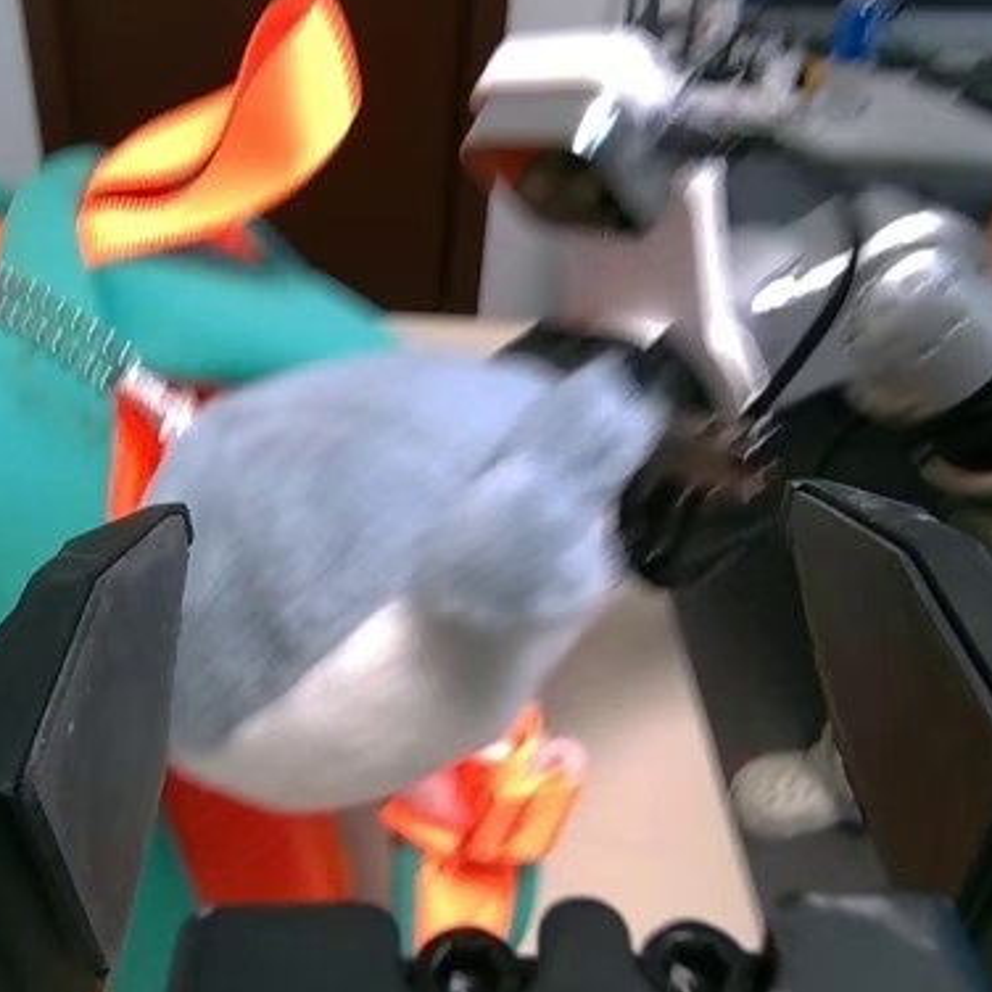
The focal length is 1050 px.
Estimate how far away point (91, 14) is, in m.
2.04
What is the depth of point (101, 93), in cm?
212.5
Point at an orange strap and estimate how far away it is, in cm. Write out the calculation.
Position in the image: (484, 821)
Edge pixels: (418, 888), (579, 782)
Size in the image = √((579 − 418)² + (888 − 782)²) = 193 px
True size ≈ 4.5 cm
Distance from the camera = focal length × true size ÷ size in the image = 1050 × 4.5 ÷ 193 = 24.5 cm
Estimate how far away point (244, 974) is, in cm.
6.5
